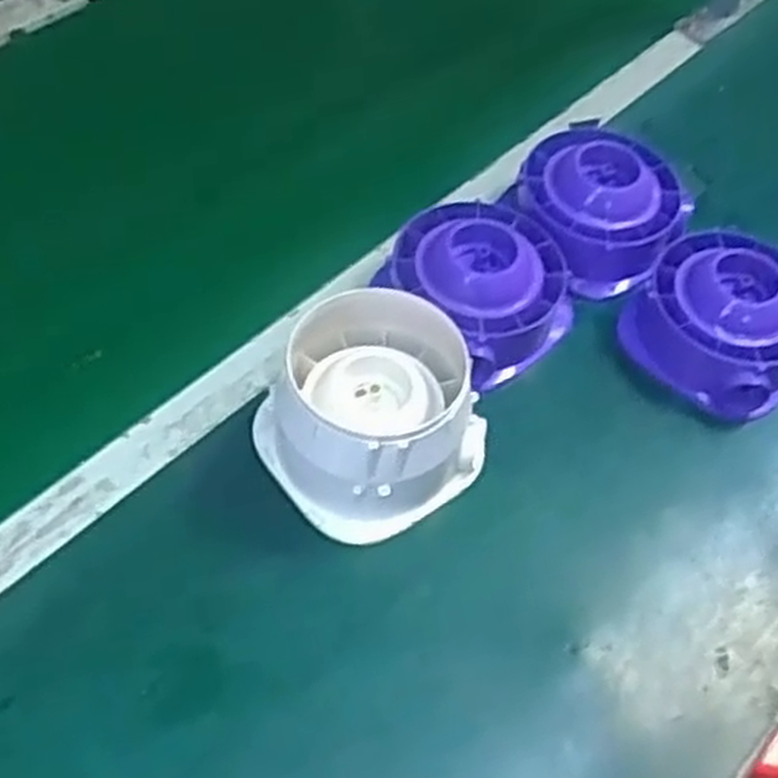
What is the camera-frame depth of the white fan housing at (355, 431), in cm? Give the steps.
Edges: (367, 287), (367, 545)
Real size parallel to the image plane ≈ 16.9 cm
Apparent size = 545 − 287 = 258 px
Focal length ≈ 1010 px
Distance = focal length × real size / apparent size = 1010 × 16.9 / 258 = 66.2 cm
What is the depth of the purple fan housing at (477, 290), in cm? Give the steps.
Edges: (414, 217), (548, 352)
Real size parallel to the image plane ≈ 14.3 cm
Apparent size = √((548 − 414)² + (352 − 217)²) = 190 px
Distance = focal length × real size / apparent size = 1010 × 14.3 / 190 = 76.0 cm
